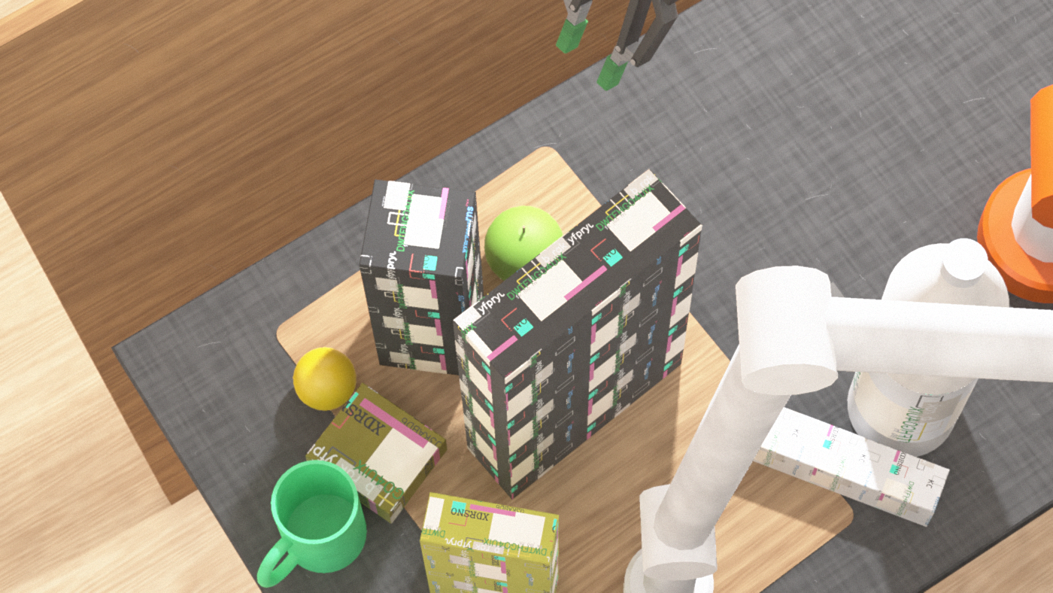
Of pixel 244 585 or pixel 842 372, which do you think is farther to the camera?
pixel 244 585

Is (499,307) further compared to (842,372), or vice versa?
(842,372)

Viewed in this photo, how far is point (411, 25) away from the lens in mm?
2098

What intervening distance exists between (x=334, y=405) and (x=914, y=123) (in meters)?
0.546

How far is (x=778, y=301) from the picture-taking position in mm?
1269

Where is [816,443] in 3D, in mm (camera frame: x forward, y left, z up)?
(1828, -227, -115)

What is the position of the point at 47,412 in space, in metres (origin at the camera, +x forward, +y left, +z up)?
(2.816, 0.576, -0.140)

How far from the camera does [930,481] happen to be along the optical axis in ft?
5.959

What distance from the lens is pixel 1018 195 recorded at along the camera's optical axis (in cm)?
191.3

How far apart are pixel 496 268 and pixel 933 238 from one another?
0.366 metres

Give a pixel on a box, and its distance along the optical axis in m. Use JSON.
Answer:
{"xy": [488, 547], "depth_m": 1.658}

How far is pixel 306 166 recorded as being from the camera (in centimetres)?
221.5

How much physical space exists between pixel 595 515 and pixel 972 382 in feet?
1.049

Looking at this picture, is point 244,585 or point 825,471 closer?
point 825,471

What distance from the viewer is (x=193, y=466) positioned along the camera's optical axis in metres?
1.873

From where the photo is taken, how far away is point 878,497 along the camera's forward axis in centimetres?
182.6

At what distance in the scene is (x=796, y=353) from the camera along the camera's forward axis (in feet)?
4.126

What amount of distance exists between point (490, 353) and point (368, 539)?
1.023 feet
